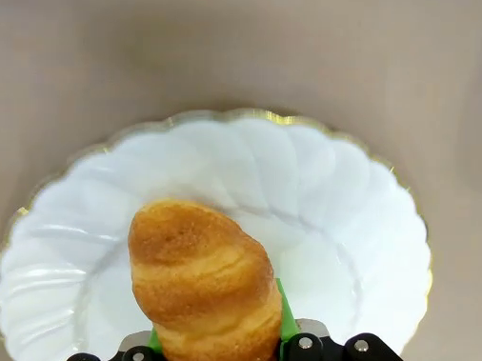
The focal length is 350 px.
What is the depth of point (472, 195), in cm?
15.0
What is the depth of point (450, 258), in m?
0.168
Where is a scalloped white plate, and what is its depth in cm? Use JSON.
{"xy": [341, 230], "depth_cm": 14.0}
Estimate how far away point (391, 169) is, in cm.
14.0
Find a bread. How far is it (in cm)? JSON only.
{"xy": [206, 290], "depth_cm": 10.3}
